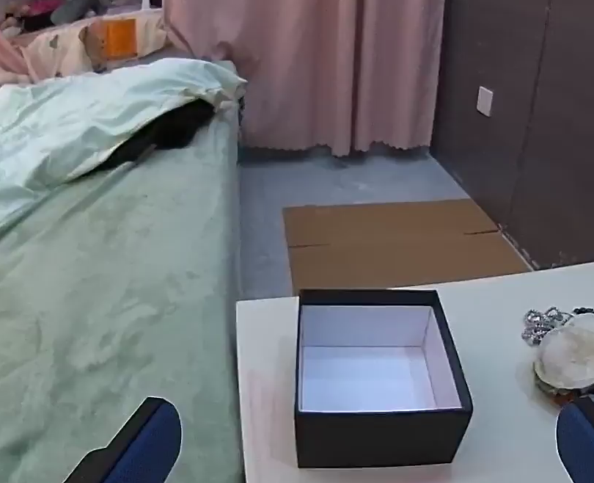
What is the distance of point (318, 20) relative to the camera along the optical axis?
1469 millimetres

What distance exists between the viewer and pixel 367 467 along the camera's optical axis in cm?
25.4

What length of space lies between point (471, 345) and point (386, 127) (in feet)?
4.86

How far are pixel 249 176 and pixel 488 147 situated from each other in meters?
0.85

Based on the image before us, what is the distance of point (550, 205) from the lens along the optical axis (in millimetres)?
1039

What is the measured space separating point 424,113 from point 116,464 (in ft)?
5.83

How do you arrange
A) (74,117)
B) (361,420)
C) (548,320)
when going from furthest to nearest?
(74,117)
(548,320)
(361,420)

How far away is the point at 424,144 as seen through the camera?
1.77m

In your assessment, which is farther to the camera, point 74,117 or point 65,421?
point 74,117

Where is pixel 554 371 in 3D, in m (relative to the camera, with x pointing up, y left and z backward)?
(-0.092, -0.182, -0.276)

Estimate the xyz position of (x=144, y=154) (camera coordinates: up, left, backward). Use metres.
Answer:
(0.144, 0.256, -0.712)

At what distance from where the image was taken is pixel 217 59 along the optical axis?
4.803ft

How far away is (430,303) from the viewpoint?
317mm

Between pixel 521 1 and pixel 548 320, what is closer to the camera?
pixel 548 320

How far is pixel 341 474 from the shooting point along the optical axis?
0.824 feet

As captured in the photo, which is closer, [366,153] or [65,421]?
[65,421]

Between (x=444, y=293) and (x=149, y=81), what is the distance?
0.66 meters

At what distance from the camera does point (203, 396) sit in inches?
12.35

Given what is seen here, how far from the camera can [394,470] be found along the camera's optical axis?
25.0 centimetres

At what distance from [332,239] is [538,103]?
695mm

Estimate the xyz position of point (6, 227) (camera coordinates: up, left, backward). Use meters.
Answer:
(0.026, 0.404, -0.532)

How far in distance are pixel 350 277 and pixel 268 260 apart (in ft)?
0.74

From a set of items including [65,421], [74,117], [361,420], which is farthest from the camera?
[74,117]
